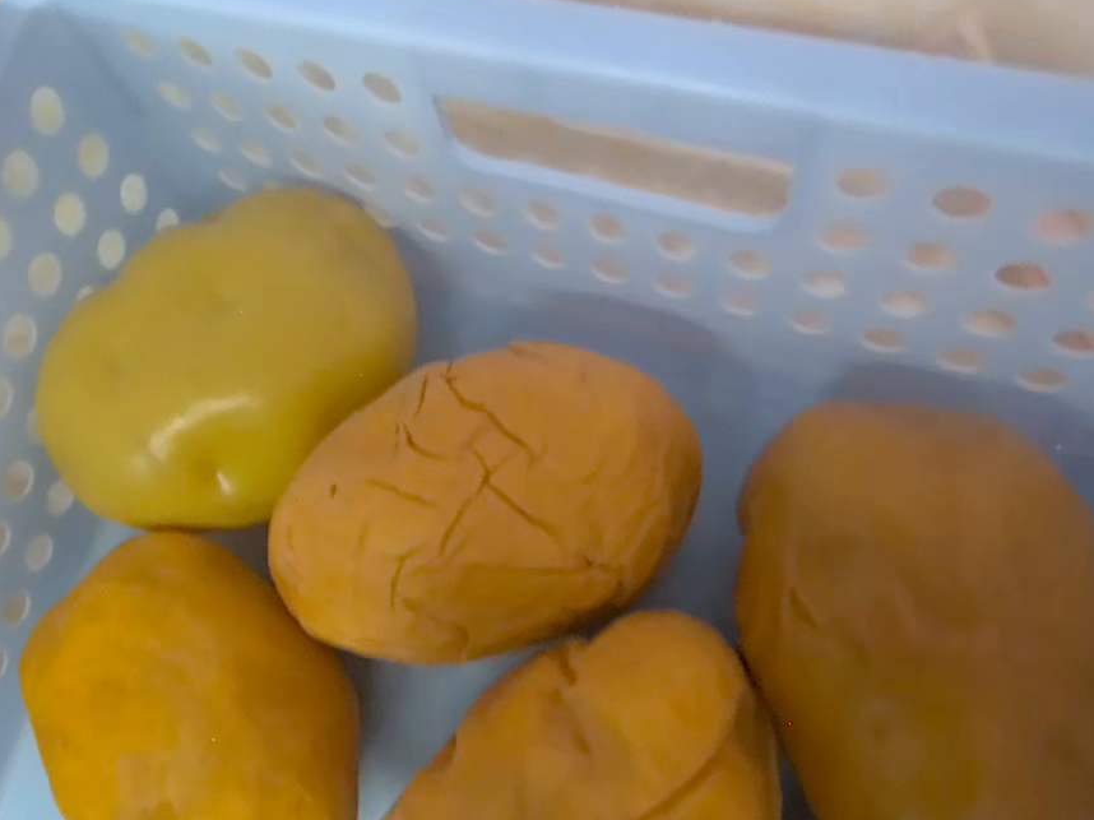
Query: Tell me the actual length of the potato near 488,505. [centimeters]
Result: About 8.9 cm.
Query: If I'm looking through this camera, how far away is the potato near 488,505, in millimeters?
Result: About 158 mm.
